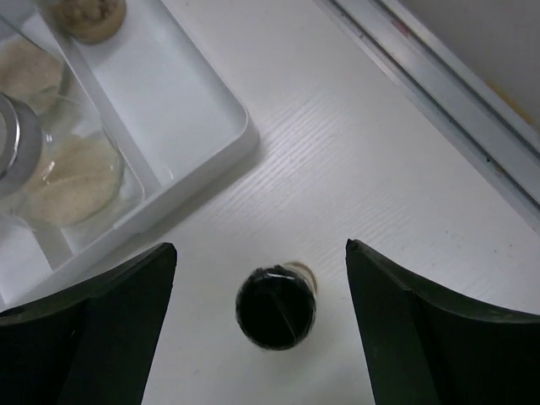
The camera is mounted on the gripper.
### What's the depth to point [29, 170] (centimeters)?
approx. 20.7 cm

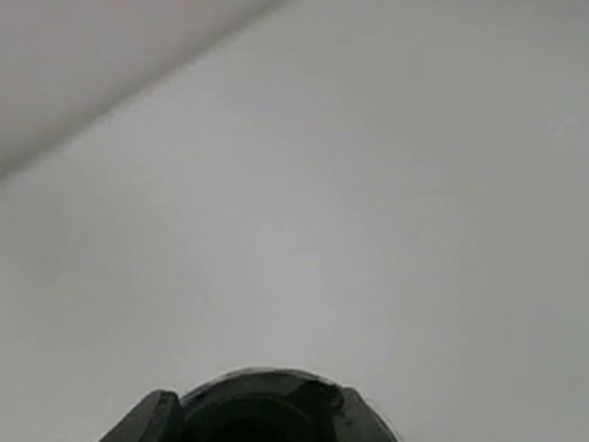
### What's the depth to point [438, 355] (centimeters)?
approx. 47.2 cm

